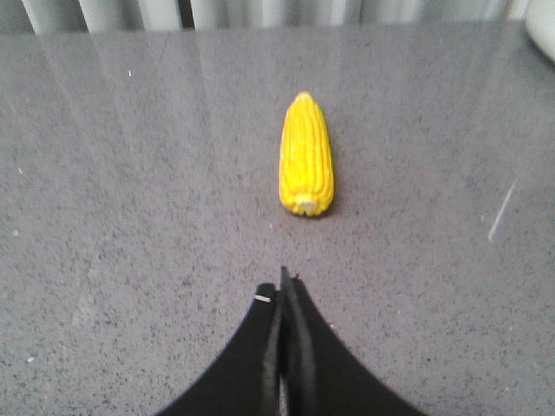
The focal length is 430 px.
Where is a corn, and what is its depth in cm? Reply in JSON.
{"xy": [305, 158], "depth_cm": 39.6}
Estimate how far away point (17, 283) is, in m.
0.355
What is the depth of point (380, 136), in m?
0.484
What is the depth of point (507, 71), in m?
0.578
